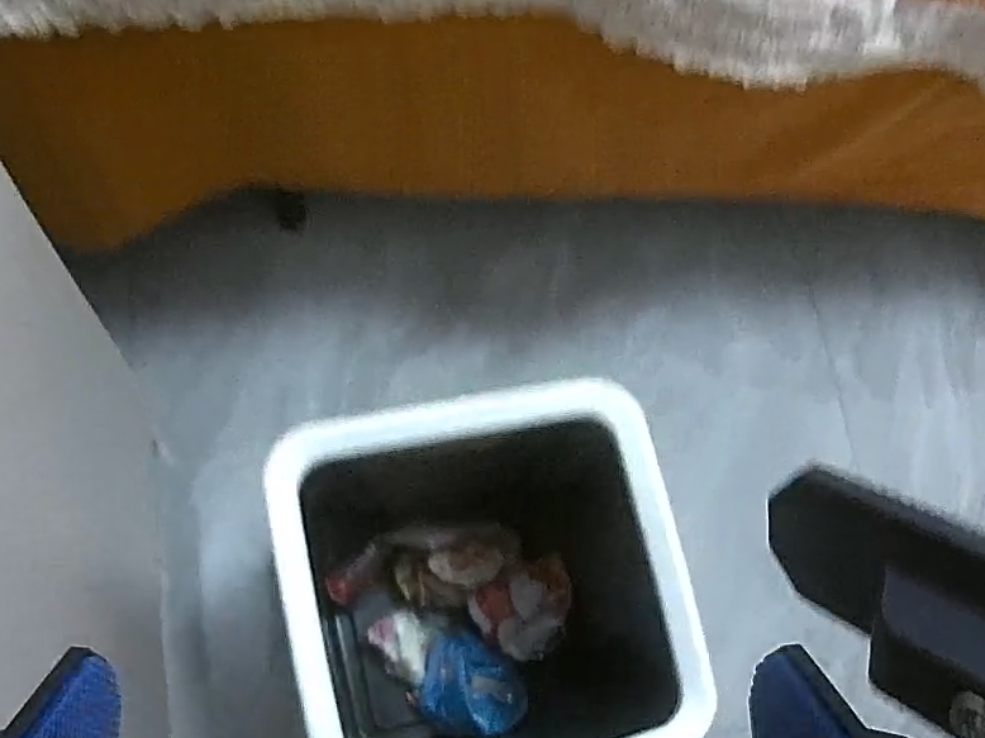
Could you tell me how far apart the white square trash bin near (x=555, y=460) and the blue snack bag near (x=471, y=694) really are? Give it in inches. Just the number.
8.5
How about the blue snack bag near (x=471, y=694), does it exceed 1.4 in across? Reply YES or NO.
YES.
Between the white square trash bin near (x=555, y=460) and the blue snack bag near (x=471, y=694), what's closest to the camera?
white square trash bin
